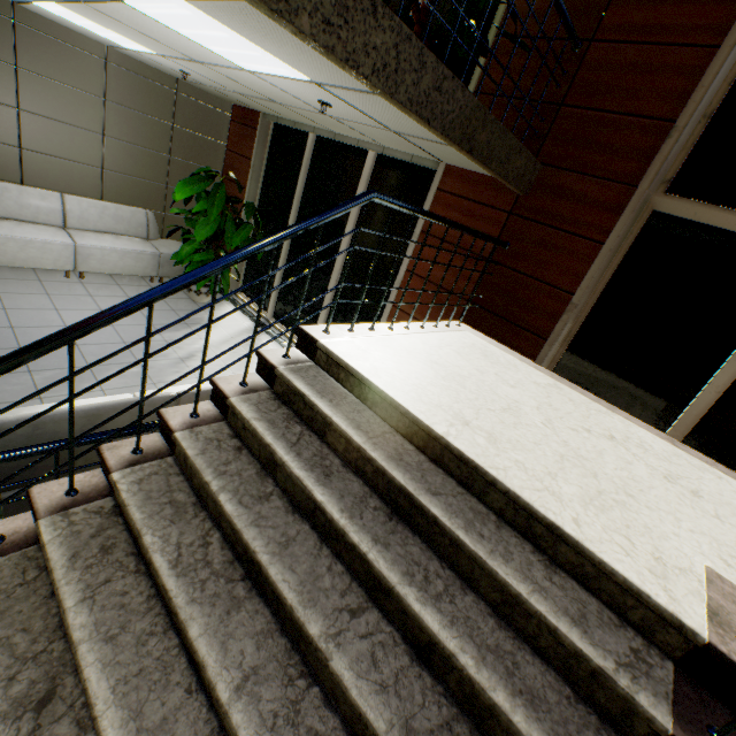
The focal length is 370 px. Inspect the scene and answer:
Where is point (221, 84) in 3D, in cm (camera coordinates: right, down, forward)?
(-193, -373, 484)

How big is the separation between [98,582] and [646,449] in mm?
3490

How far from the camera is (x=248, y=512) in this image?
176 centimetres

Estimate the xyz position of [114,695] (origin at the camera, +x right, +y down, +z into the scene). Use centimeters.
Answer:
(-91, 118, 132)

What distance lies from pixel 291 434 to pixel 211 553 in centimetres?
68

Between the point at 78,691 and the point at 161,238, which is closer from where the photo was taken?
the point at 78,691

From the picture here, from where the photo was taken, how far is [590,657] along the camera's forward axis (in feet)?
4.25

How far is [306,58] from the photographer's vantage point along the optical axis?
7.36 feet

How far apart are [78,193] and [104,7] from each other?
13.2ft

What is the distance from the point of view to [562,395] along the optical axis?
3238 mm

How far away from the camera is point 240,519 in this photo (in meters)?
1.71

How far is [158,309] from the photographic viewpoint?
5910 mm

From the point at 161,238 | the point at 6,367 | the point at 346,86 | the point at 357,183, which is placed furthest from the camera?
the point at 161,238

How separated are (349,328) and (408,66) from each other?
1.65 metres

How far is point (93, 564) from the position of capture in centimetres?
167

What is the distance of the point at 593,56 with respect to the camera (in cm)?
328

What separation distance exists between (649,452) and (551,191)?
254 cm

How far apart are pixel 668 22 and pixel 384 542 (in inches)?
175

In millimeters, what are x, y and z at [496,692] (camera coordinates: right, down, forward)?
(438, 1109, 1256)

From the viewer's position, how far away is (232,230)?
5746 mm

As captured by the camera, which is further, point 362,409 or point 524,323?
point 524,323

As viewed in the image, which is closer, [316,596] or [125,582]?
[316,596]

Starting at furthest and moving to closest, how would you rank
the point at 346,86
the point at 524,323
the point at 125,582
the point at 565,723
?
the point at 524,323 → the point at 346,86 → the point at 125,582 → the point at 565,723
